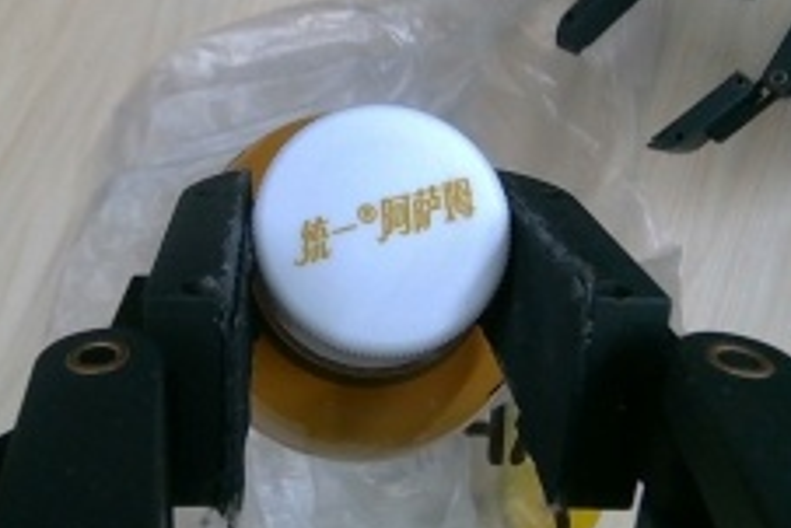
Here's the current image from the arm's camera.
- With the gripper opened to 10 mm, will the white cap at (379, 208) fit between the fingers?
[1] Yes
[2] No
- 2
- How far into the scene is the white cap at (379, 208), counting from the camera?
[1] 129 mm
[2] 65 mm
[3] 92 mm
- 3
